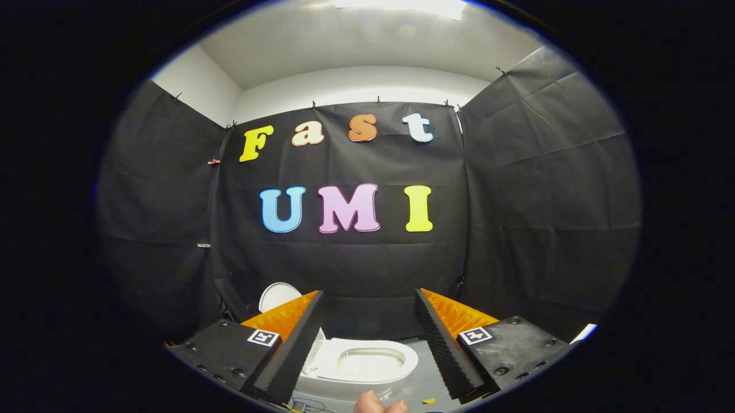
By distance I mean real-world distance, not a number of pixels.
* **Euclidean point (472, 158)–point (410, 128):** 19 inches
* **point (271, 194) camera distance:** 43 inches
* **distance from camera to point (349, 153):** 44 inches
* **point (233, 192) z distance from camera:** 42 inches
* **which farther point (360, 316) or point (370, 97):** Point (370, 97)
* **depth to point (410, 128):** 45 inches
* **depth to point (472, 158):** 41 inches
